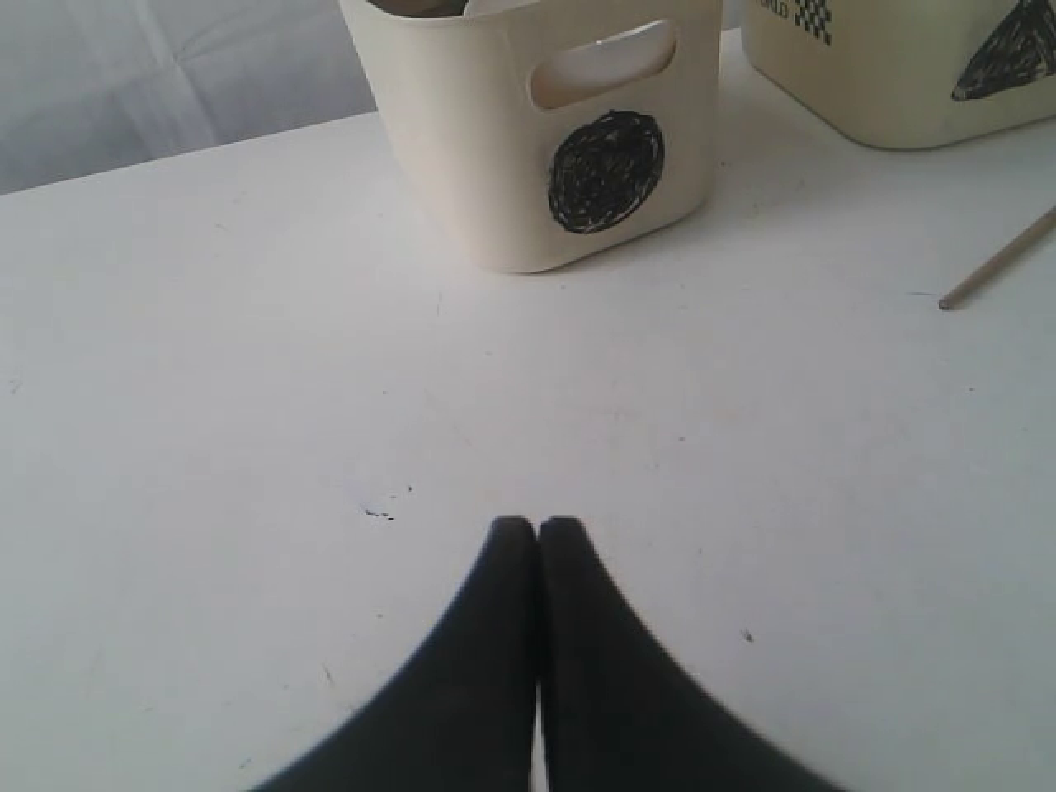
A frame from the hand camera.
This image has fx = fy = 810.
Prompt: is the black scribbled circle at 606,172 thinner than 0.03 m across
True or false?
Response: false

